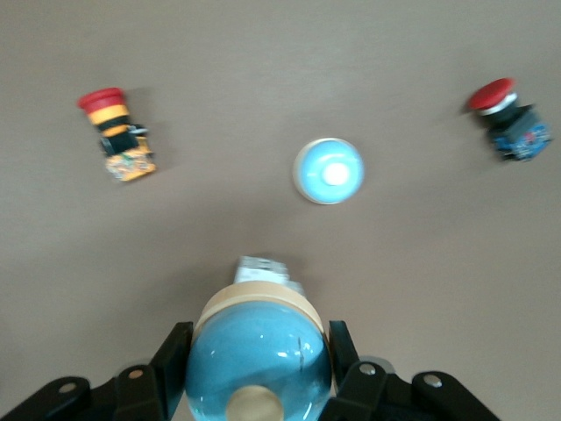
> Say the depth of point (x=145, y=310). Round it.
35 centimeters
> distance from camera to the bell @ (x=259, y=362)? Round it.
12 centimeters
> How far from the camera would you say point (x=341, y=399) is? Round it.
9 centimeters
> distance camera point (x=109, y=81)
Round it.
31 centimeters
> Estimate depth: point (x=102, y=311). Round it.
35 centimeters
